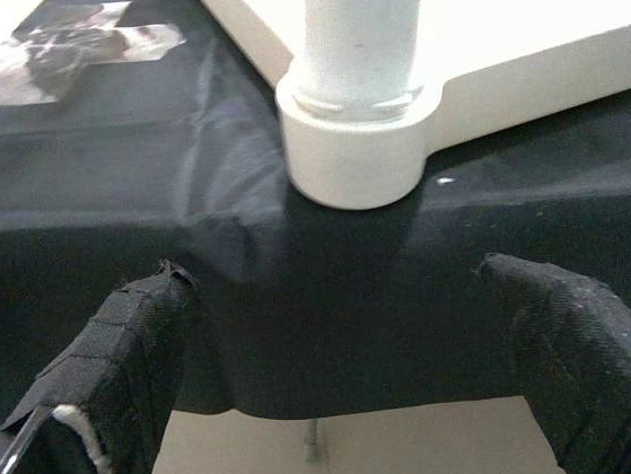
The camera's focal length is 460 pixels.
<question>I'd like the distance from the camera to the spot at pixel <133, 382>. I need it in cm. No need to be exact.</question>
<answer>7 cm</answer>
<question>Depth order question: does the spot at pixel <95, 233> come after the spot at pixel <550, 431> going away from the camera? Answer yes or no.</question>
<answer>yes</answer>
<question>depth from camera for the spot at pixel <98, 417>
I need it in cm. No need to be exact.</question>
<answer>6 cm</answer>
